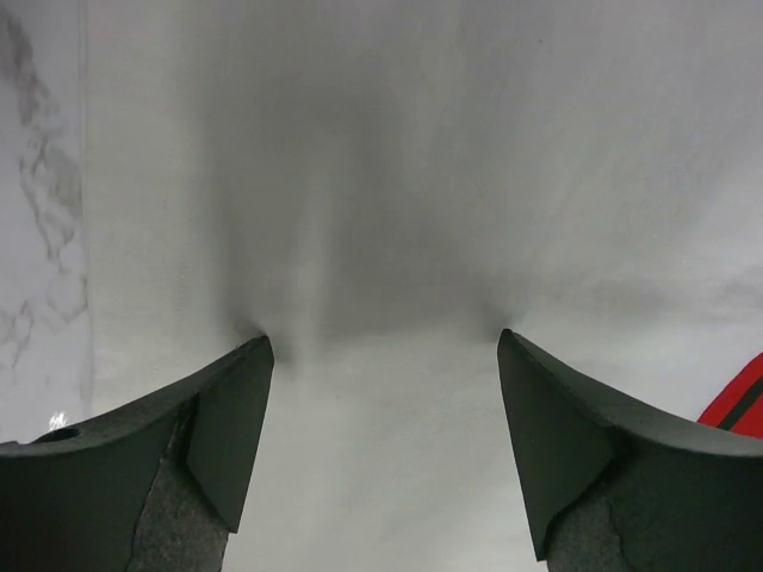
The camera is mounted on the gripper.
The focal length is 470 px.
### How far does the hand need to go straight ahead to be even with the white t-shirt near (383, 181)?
around 0.8in

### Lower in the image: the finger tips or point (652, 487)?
point (652, 487)

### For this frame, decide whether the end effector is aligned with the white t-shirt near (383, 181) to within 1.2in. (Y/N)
N

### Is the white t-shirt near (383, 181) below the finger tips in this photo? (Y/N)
N

